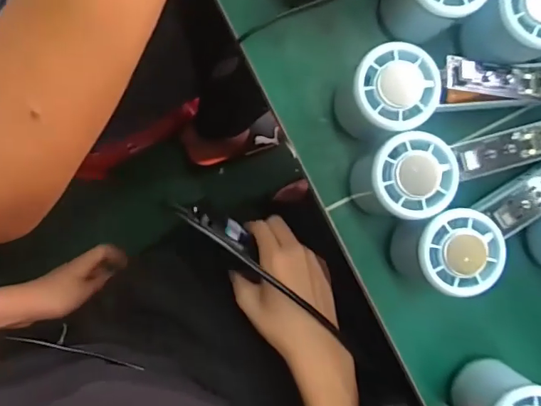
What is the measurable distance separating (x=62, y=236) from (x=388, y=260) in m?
0.878

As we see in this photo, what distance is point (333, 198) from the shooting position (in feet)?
1.258

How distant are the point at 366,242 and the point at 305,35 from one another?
0.550ft

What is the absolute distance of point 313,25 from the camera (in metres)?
0.385

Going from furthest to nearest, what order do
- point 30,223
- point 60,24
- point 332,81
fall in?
point 332,81 > point 30,223 > point 60,24

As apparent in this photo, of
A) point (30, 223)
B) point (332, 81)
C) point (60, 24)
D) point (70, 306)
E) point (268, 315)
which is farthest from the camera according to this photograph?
point (70, 306)

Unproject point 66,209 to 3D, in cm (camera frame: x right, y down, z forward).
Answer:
(-46.4, 1.7, 104.7)

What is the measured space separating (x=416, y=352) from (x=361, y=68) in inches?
8.68

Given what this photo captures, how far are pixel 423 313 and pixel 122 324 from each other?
303 mm

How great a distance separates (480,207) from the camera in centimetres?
35.6

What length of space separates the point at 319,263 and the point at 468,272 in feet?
0.535

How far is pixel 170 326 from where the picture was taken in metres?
0.479

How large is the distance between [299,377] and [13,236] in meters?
0.276

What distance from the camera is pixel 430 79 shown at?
0.327m

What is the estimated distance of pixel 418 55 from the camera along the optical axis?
32.8 centimetres

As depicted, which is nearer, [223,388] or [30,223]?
[30,223]

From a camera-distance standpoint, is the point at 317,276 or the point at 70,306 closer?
the point at 317,276

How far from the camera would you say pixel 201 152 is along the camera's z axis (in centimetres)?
104.8

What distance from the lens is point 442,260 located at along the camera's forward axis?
328mm

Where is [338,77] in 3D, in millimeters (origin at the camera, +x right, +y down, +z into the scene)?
(50, -95, 379)

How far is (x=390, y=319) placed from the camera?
0.384m

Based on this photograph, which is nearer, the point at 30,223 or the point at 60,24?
the point at 60,24

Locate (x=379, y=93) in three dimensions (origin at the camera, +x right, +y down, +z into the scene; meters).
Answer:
(0.069, -0.071, 0.325)
